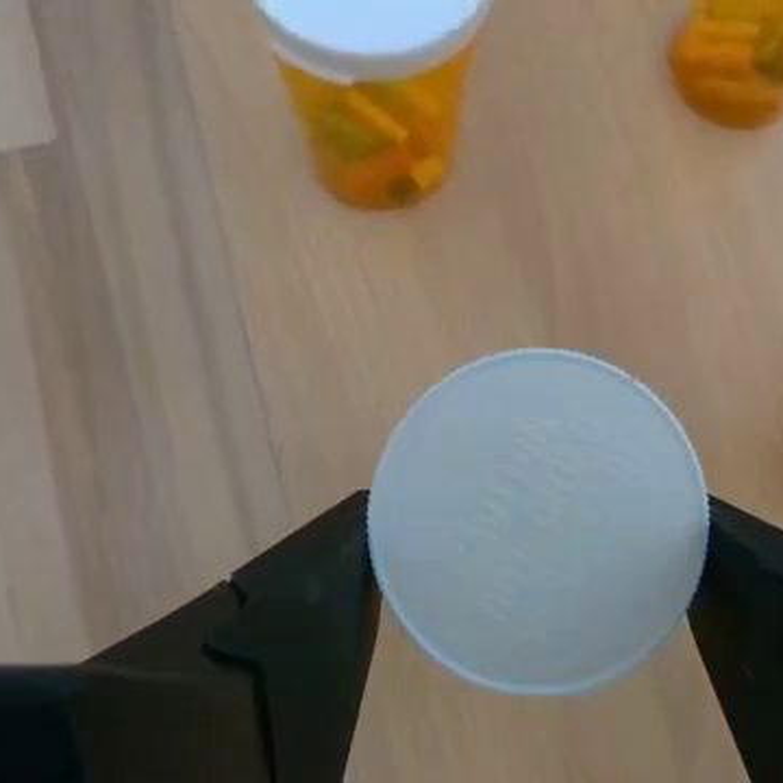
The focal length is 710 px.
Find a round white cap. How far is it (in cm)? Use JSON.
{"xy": [349, 40], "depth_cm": 12.0}
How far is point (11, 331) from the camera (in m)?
0.214
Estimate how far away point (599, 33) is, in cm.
20.3
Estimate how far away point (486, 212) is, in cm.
18.9
